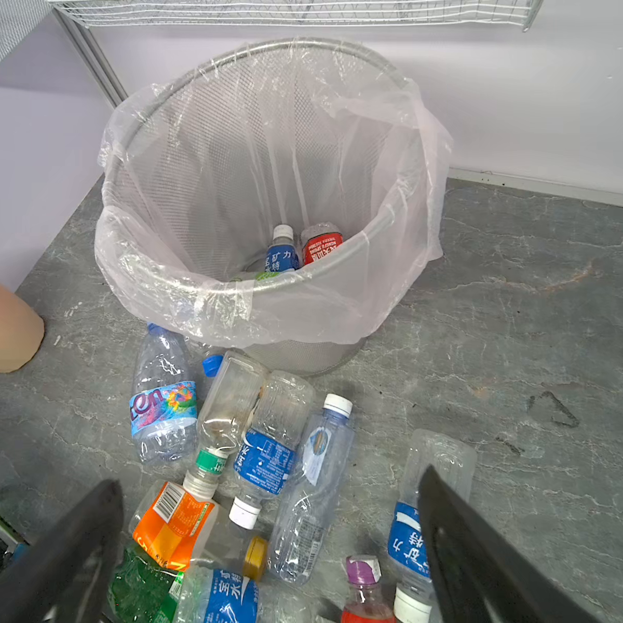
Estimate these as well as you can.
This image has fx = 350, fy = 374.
the red-labelled bottle at (369,602) approach depth from fingertips:
0.113 m
approach-axis distance from the gripper tips to the bin at (297,135):
0.371 m
lateral move to align with the red-labelled bottle at (369,602):
right by 0.097 m
gripper centering move for the bin at (297,135):
right by 0.036 m, up by 0.065 m
